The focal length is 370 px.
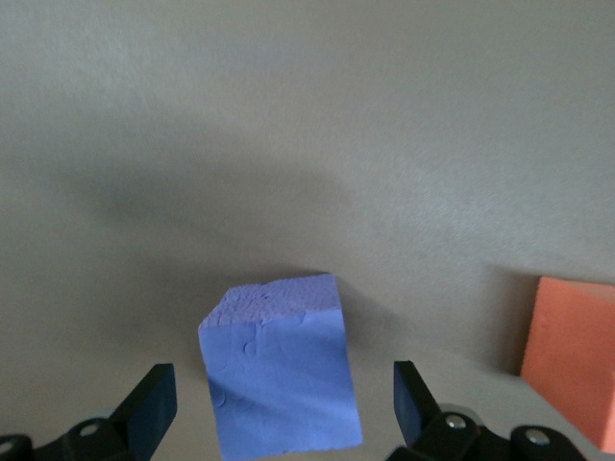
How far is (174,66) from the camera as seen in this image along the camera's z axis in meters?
0.192

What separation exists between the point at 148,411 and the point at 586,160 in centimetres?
23.4

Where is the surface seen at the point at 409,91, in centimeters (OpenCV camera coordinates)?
(5.2, -7.3, 19.2)

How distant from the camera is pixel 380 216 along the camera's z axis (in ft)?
0.653

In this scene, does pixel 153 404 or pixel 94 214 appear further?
pixel 94 214

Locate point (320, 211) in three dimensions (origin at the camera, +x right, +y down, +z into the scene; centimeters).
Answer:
(0.6, -1.1, 19.9)

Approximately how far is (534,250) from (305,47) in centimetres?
16.3

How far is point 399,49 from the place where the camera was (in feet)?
0.622

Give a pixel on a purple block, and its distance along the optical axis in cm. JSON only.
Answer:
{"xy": [281, 365], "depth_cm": 14.5}

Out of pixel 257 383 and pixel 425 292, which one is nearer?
pixel 257 383

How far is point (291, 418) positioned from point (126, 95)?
6.96 inches

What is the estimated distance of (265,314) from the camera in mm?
153

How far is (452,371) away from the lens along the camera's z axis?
208mm

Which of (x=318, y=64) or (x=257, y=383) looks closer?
(x=257, y=383)

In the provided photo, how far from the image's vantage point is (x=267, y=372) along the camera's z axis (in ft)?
0.478

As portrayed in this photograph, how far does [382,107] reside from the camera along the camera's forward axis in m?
0.193

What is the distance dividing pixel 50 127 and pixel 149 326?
119mm

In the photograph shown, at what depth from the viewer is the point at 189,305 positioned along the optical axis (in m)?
0.205
